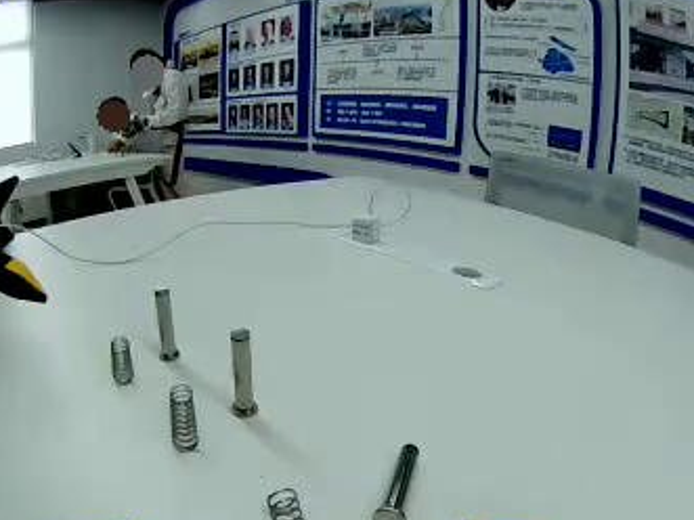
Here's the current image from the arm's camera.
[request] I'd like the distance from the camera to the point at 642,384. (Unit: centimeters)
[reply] 33 centimetres
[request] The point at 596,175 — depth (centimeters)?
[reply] 102 centimetres
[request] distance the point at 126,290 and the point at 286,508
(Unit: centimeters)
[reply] 35 centimetres
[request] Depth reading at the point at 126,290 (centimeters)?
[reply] 45 centimetres
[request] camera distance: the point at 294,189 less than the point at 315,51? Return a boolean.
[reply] true
